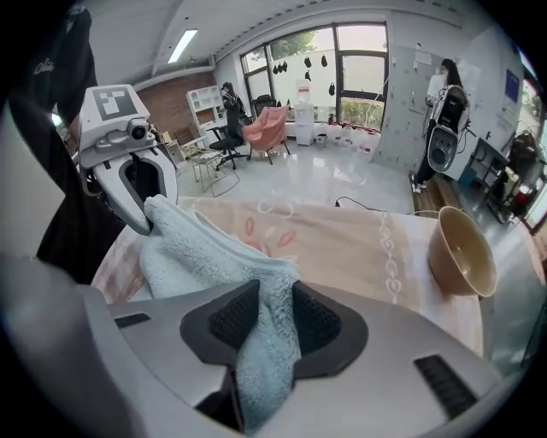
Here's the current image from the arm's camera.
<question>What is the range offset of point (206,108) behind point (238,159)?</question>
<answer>Just about 0.56 m.</answer>
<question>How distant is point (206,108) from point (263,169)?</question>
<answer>About 3.34 m, straight-line.</answer>
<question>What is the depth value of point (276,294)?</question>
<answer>About 0.10 m.</answer>
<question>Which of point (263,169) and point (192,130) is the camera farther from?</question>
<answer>My answer is point (192,130).</answer>
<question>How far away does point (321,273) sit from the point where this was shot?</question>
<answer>Its depth is about 0.12 m.</answer>
